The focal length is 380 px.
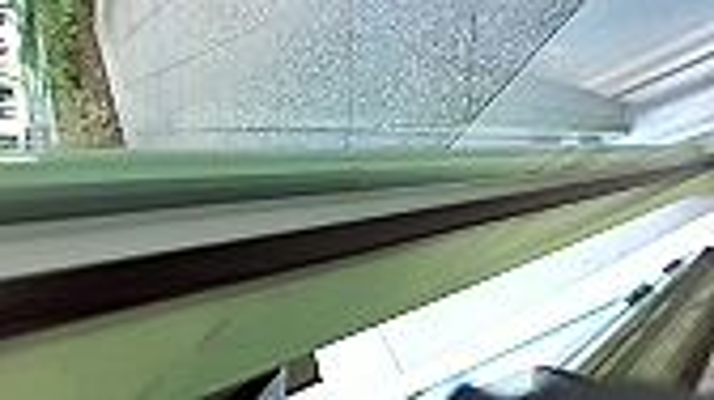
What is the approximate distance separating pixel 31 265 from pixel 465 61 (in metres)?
1.154

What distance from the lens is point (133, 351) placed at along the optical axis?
135 millimetres

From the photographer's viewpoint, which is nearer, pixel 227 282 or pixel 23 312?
pixel 23 312

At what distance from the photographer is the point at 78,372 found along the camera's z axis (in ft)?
0.413

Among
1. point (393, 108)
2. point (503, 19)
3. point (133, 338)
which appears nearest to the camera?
point (133, 338)

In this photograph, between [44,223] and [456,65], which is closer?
[44,223]

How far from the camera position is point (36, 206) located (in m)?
0.139

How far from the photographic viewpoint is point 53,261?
4.71 inches

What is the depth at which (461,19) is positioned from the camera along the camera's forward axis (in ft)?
3.529

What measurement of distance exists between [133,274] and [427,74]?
1179 mm

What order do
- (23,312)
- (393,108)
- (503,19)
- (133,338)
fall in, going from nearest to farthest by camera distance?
(23,312) → (133,338) → (503,19) → (393,108)

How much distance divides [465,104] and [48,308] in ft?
3.833

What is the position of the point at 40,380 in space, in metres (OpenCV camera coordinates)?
(-0.098, 0.056, 0.119)

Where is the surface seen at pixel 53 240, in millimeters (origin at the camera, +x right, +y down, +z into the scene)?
(-102, 13, 129)

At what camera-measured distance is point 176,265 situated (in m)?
0.136

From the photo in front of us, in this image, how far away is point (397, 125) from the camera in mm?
1316

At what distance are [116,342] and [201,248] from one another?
0.040m

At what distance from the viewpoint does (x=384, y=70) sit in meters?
1.285

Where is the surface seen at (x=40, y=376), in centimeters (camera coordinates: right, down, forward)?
(-9.8, 5.5, 11.9)

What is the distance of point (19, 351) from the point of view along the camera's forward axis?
0.369 feet

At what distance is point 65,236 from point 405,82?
120.9 centimetres

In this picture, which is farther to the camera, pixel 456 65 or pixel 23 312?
pixel 456 65

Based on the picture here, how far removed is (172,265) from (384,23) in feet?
4.165
